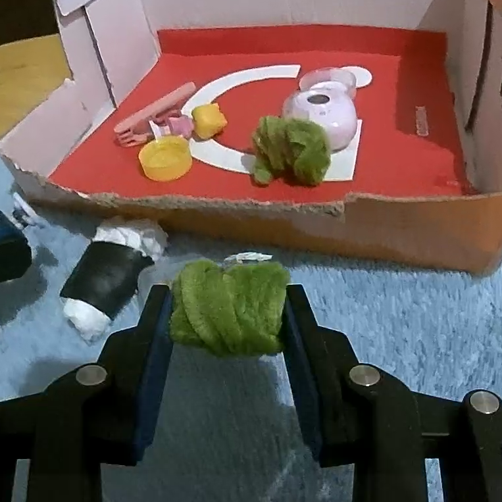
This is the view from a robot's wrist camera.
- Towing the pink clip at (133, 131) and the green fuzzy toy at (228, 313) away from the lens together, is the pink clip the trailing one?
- no
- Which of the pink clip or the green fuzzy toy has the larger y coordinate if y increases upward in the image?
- the pink clip
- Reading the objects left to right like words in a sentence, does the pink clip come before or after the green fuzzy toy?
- before
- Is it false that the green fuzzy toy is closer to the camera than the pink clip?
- no
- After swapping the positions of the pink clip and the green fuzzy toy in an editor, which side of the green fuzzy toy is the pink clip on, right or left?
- right
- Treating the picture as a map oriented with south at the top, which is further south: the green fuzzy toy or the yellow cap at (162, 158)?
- the yellow cap
